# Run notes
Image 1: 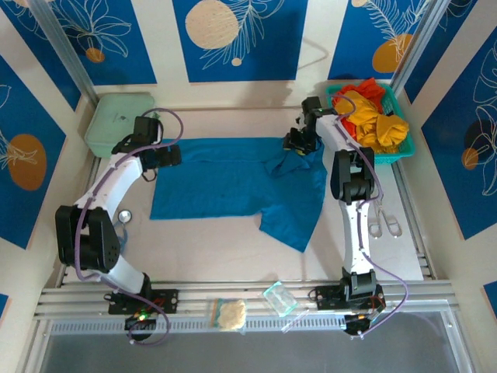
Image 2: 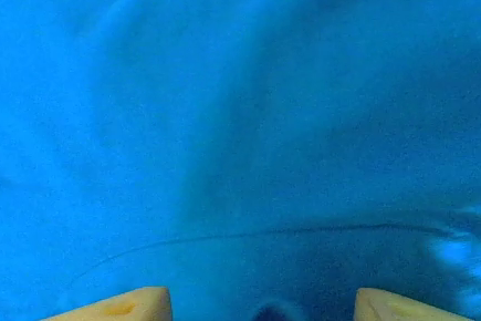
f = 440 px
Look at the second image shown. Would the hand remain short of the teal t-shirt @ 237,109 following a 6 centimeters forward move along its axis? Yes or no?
no
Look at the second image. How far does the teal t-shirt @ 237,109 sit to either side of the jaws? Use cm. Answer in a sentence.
That's 0.6 centimeters left.
